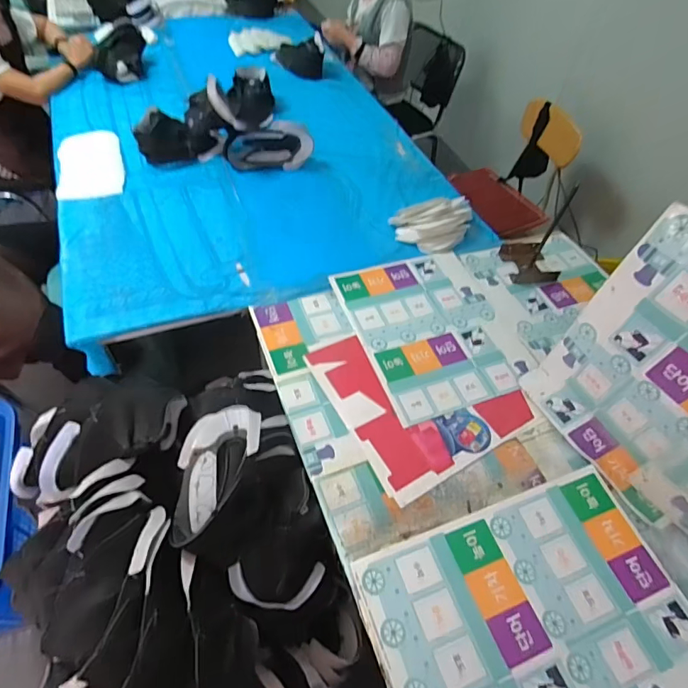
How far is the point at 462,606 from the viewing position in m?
0.760

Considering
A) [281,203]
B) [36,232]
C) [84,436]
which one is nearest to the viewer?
[84,436]

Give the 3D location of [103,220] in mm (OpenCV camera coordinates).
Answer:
(-692, -355, 1304)

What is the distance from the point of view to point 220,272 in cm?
120.3

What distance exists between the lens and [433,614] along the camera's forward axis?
29.73 inches

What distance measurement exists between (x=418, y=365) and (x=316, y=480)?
1.187 feet

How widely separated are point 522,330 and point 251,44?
1895 mm

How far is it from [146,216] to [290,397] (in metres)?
0.756

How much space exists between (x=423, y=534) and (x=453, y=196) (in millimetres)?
1048

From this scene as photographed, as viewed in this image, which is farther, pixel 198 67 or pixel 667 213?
pixel 198 67

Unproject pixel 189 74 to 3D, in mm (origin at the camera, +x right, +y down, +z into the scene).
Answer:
(-668, -1169, 1960)

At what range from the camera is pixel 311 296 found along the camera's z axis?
1.176m

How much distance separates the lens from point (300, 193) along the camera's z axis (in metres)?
1.472

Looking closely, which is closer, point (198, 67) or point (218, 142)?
point (218, 142)

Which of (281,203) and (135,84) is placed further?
(135,84)

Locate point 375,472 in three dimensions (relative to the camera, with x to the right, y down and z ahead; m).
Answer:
(0.063, 0.254, 0.898)

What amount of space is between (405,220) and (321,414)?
0.669 m

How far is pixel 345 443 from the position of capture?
93.3cm

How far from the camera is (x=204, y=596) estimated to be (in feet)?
2.705

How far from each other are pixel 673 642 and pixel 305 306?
0.969 meters

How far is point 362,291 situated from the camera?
1.200 m

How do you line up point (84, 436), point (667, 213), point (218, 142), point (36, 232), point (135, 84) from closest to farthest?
point (667, 213) → point (84, 436) → point (218, 142) → point (135, 84) → point (36, 232)

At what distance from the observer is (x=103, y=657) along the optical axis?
0.733 meters
